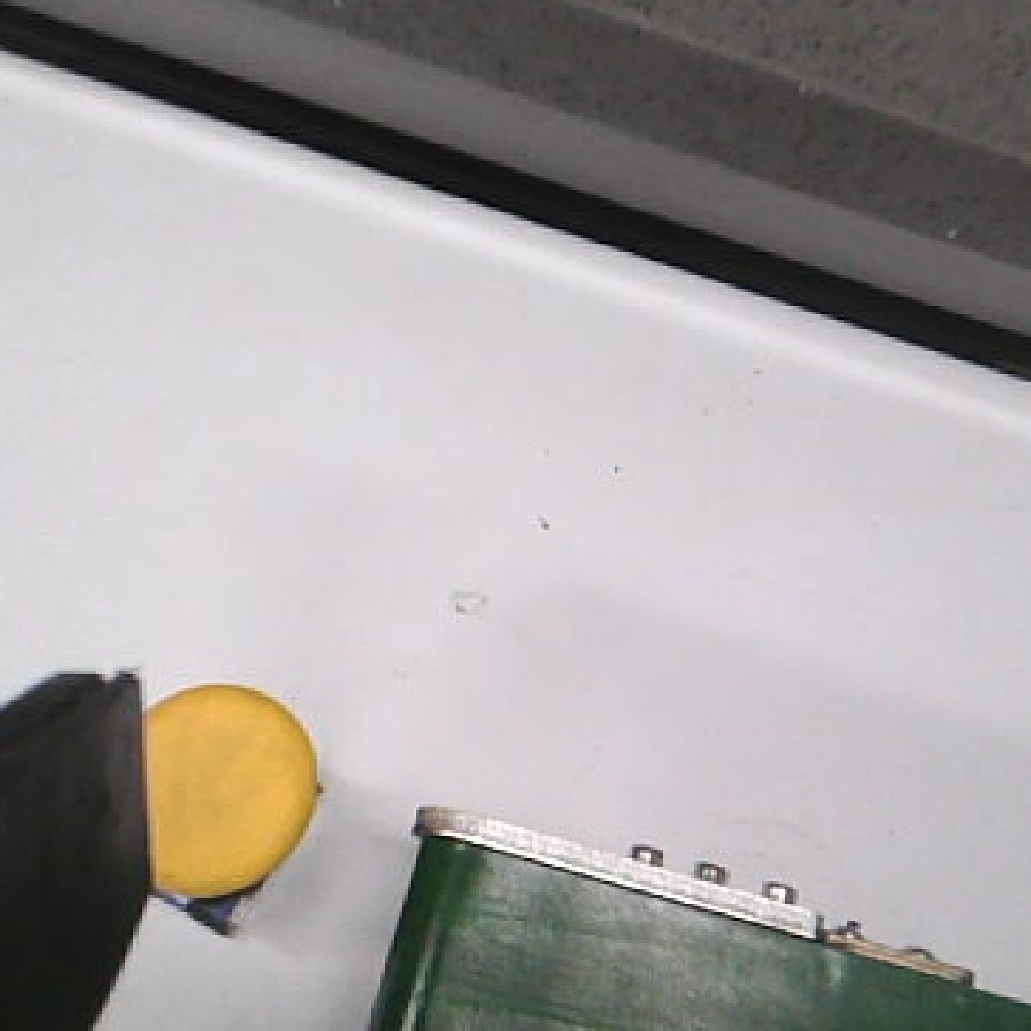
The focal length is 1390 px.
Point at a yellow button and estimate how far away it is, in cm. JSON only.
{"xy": [230, 757], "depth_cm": 26.3}
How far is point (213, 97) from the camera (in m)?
0.406
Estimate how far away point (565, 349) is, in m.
0.396
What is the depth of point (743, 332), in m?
0.411
